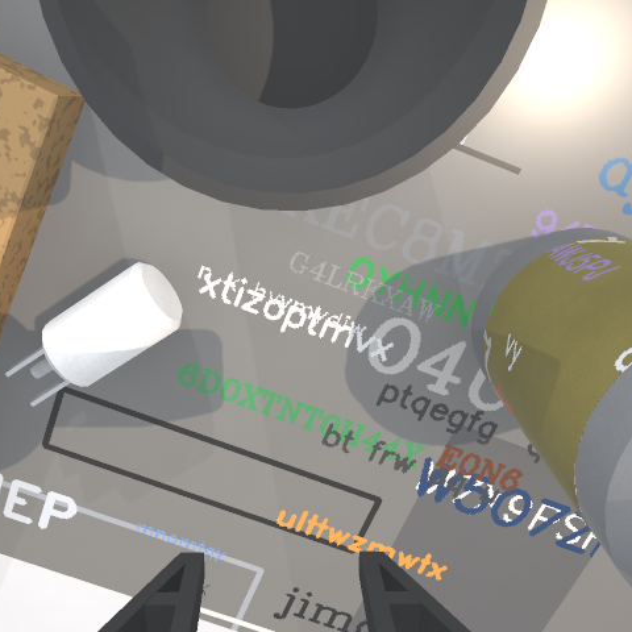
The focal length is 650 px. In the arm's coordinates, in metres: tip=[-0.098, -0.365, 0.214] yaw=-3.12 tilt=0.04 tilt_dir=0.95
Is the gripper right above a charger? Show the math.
Charger: pixel (105, 329)
Spot straight below the gripper: (287, 319)
Gap right in the image ≈ -0.055 m
Gap up in the image ≈ 0.006 m
Image right, in the arm's axes = (cos(yaw), sin(yaw)) = (cos(-3.12), sin(-3.12)) = (-1.000, -0.022)
Image up, in the arm's axes = (-sin(yaw), cos(yaw)) = (0.022, -1.000)
Move = gap right × image right + gap up × image up = -0.055 × (-1.000, -0.022) + 0.006 × (0.022, -1.000) = (0.055, -0.005) m
Goal = tip + move = (-0.098, -0.365) + (0.055, -0.005) = (-0.043, -0.370) m
Length of the move = √(0.055² + (-0.005)²) = 0.055 m
Lined up (within 0.02 m)? 0.055 ≥ 0.02, so no
